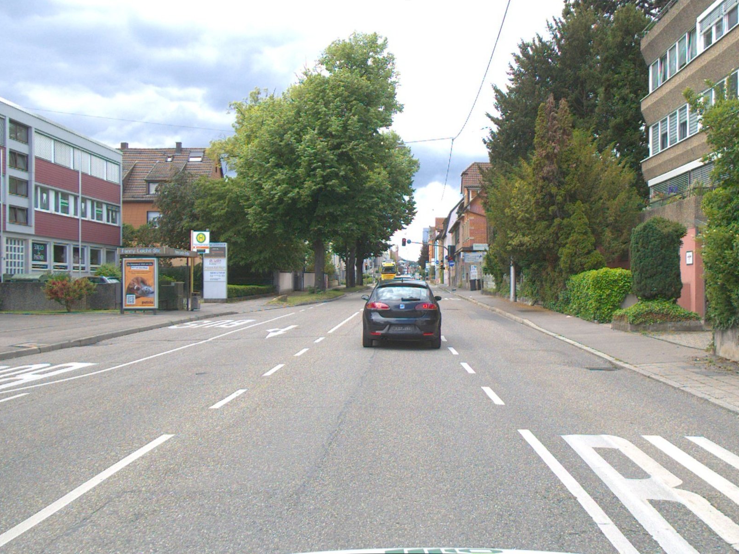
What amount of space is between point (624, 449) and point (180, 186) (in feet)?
179

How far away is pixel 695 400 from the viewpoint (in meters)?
9.41

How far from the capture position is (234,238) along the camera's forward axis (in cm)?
5451

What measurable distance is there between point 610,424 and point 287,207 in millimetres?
42527

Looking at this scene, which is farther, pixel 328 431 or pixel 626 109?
pixel 626 109

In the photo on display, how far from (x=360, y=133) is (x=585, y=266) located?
25.3m

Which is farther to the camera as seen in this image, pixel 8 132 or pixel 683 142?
pixel 8 132

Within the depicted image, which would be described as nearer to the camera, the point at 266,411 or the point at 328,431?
the point at 328,431

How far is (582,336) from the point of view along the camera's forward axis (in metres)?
19.0

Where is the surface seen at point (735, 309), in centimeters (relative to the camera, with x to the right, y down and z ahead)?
(640, 54, 1278)

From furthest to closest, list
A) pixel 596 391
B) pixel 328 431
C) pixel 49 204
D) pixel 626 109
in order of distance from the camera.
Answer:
1. pixel 49 204
2. pixel 626 109
3. pixel 596 391
4. pixel 328 431

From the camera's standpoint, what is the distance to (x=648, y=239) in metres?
19.6

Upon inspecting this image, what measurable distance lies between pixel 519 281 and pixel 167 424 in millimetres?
33991

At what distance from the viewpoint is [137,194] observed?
2807 inches

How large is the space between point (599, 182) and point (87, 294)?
21.6 metres

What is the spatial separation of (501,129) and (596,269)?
11.4m

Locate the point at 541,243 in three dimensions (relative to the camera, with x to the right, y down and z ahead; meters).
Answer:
(6.46, -1.19, 27.79)

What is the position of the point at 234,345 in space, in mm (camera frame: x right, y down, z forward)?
(-3315, 1597, 18590)

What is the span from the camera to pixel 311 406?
870 centimetres

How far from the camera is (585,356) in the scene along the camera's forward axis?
49.6 ft

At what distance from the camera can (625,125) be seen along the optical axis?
35881 mm

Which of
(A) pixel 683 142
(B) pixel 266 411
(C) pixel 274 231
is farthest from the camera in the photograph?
(C) pixel 274 231

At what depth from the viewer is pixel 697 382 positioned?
10700 millimetres
